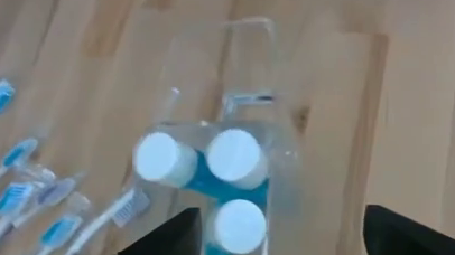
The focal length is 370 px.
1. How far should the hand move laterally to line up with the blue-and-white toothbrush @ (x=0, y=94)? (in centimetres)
left: 24.5
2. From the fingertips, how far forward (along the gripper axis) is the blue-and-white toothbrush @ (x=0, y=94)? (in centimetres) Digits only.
23.7
